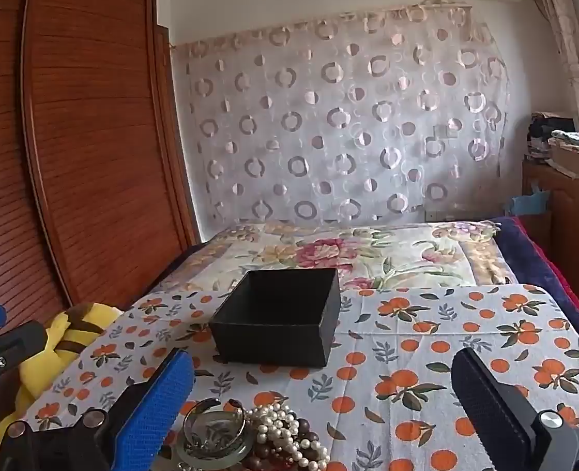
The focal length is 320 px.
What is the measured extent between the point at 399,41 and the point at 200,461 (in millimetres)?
2276

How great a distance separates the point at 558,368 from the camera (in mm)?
217

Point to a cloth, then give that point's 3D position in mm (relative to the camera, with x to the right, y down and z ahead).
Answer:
(427,394), at (127, 146, 249)

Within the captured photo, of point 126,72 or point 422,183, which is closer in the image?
point 126,72

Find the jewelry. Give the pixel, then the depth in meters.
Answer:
(251, 447), 0.214 meters

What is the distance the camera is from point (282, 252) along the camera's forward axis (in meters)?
1.369

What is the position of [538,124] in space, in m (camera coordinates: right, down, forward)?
(1.599, -0.784, 1.525)

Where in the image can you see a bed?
(350, 246)

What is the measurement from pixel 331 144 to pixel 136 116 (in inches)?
52.09

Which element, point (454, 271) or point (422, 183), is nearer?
point (454, 271)

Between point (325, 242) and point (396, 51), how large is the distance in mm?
1417

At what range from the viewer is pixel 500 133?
5.701 ft

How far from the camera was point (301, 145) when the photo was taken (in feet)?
7.101

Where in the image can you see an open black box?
[277, 323]

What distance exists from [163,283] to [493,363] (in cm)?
106.5

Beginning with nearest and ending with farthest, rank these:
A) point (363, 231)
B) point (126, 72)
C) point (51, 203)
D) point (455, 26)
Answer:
1. point (51, 203)
2. point (126, 72)
3. point (363, 231)
4. point (455, 26)

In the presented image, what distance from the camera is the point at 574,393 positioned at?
0.181 m

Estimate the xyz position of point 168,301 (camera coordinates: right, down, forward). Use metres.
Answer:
(-0.216, 0.112, 0.528)

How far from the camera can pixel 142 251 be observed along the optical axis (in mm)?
1225

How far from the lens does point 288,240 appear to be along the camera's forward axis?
1487 millimetres

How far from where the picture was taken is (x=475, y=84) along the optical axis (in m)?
1.684
